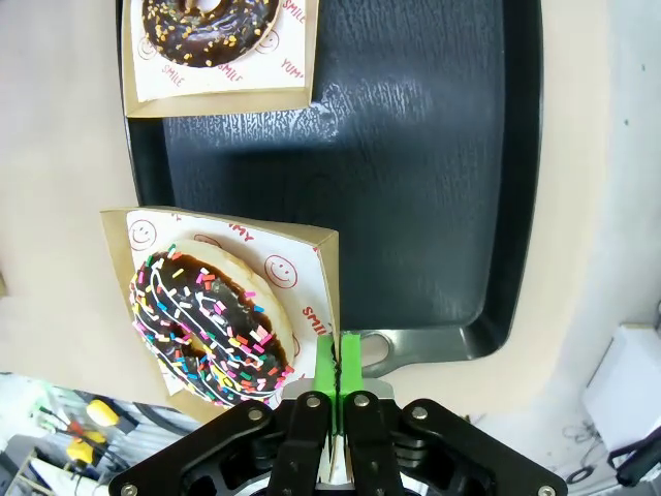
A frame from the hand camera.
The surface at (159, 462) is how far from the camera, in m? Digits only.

0.075

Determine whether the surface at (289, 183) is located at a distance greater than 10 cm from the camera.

Yep

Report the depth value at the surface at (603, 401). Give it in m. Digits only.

1.331

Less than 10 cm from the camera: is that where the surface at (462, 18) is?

Nope

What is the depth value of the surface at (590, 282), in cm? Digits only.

122.3

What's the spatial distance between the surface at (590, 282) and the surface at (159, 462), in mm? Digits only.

1546

